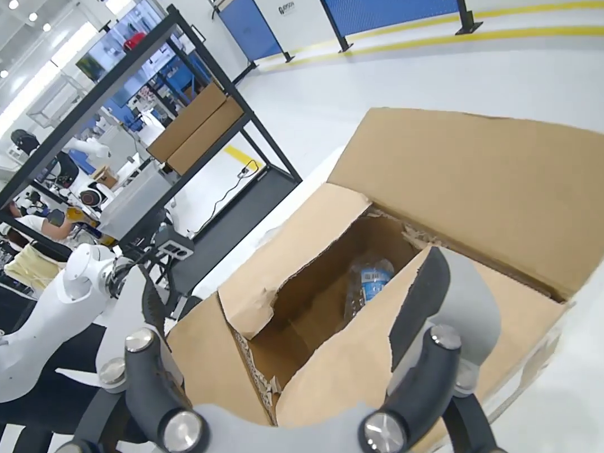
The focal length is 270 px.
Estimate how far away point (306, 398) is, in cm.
24.0
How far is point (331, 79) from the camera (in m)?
2.504
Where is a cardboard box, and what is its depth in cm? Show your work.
Pixel: (211, 97)
Opposite edges: (153, 156), (220, 89)
Size in the image = sqrt((220 - 153)**2 + (156 - 89)**2) = 95 px
True size ~ 29.5 cm
Depth = focal length * true size / size in the image = 270 * 29.5 / 95 = 83.8 cm
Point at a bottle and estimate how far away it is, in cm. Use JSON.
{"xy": [371, 272], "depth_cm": 39.2}
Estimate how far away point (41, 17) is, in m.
3.465
